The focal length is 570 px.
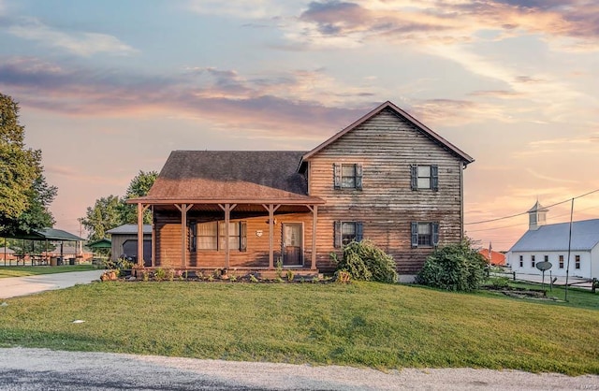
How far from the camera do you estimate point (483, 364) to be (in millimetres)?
10031

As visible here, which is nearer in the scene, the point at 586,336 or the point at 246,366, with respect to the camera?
the point at 246,366

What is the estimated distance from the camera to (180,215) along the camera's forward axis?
24.5m

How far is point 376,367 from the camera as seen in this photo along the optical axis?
9633 mm

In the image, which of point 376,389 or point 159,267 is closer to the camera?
point 376,389

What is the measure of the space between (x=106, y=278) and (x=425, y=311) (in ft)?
39.2

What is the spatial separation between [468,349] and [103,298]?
33.9 feet

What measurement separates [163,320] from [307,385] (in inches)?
229

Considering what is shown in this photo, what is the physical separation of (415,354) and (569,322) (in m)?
5.85

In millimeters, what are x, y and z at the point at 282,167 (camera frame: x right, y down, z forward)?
(-794, -1266, 26172)

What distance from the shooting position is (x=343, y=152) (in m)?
24.0

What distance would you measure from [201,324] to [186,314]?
121cm

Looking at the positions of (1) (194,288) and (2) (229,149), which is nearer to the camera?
(1) (194,288)

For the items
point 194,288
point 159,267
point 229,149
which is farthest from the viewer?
point 229,149

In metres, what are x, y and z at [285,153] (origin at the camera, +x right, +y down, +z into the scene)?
(-0.65, -2.00, 27.47)

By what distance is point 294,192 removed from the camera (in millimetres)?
24109

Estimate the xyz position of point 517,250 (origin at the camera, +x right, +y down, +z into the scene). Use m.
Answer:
(23.85, 6.00, 62.56)

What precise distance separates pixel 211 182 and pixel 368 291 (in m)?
9.27

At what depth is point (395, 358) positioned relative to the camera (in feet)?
33.2

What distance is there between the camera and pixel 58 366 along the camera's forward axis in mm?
9062

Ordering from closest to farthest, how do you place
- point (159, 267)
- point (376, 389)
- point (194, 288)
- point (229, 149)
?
point (376, 389)
point (194, 288)
point (159, 267)
point (229, 149)

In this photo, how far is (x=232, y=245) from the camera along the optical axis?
80.2 feet

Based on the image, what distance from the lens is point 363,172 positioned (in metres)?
24.0
